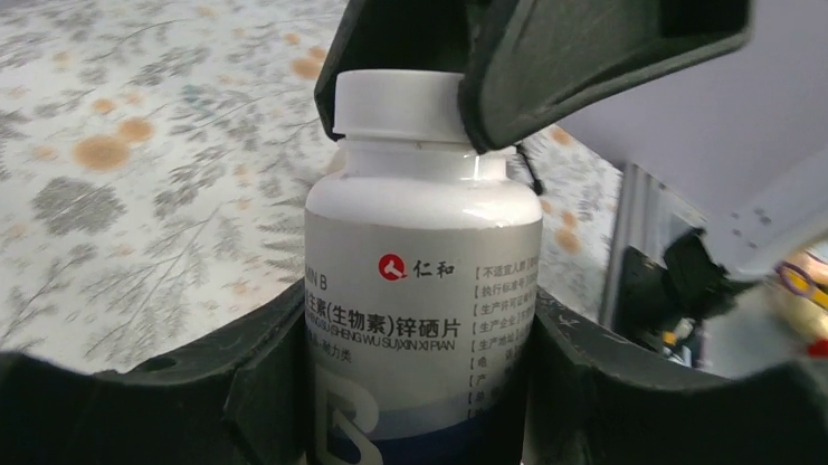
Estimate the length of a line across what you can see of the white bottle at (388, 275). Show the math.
Real size ≈ 4.6 cm
Opposite edges: (306, 275), (536, 275)
Size in the image = 536 - 306 = 230 px
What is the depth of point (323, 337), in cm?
9.2
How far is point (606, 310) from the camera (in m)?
0.595
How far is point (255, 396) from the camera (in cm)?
7.8
